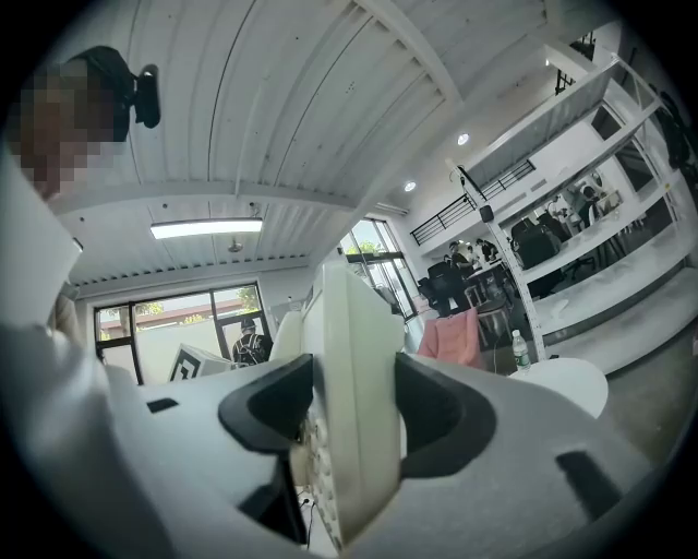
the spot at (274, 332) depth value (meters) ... 2.90
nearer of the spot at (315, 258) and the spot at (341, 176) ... spot at (341, 176)
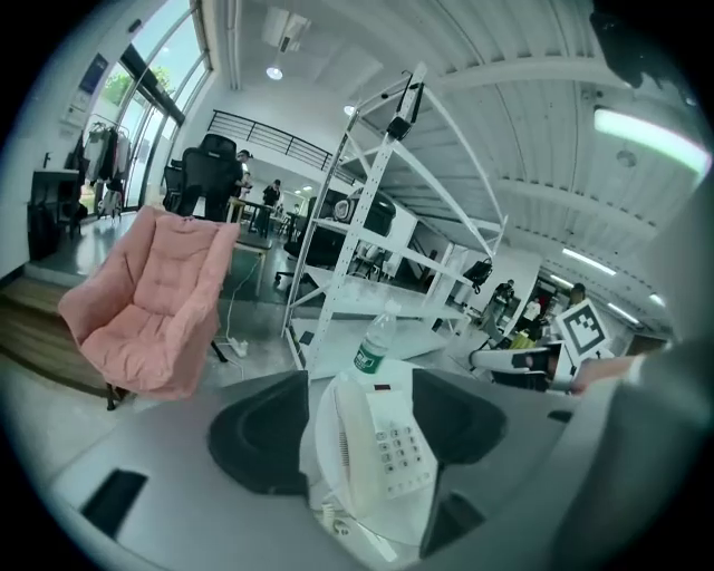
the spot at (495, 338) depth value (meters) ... 1.64
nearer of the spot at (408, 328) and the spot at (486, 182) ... spot at (486, 182)
